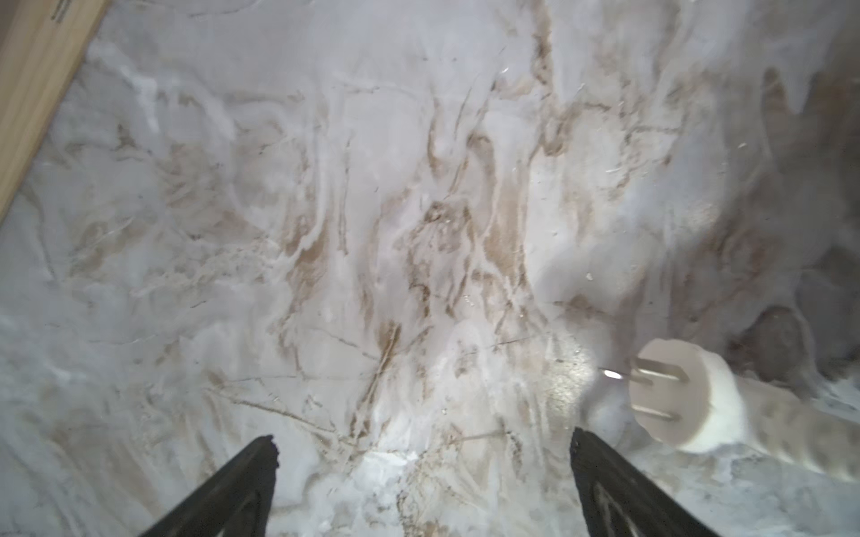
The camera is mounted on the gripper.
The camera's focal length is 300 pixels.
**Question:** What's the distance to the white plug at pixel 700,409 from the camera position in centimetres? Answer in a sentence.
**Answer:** The white plug at pixel 700,409 has a depth from the camera of 11.5cm.

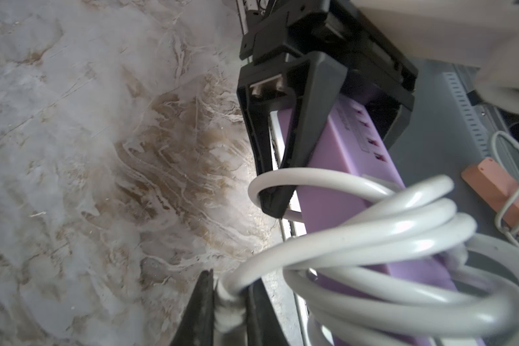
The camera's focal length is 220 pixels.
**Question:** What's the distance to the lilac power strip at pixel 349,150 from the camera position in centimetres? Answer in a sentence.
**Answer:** The lilac power strip at pixel 349,150 has a depth from the camera of 10.3cm.

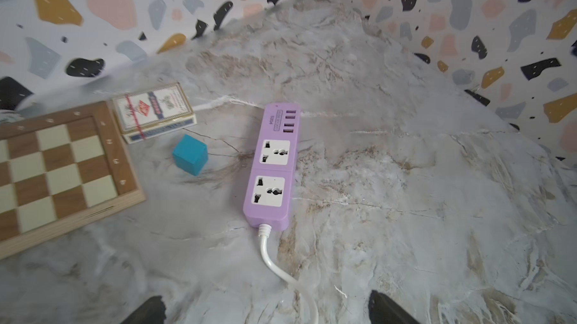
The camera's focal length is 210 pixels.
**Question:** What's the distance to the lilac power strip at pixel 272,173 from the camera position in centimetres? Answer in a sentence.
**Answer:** The lilac power strip at pixel 272,173 has a depth from the camera of 24.7cm.

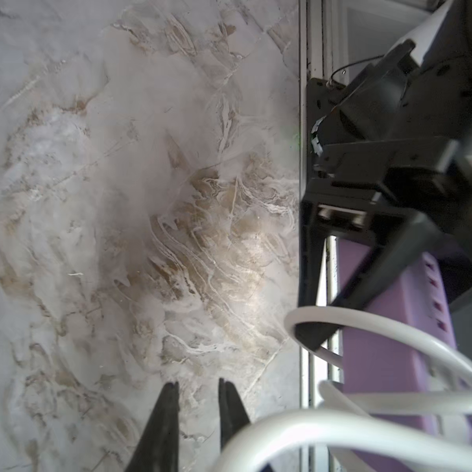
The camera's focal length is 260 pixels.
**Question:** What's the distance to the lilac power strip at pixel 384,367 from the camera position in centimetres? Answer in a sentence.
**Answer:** The lilac power strip at pixel 384,367 has a depth from the camera of 11.5cm.

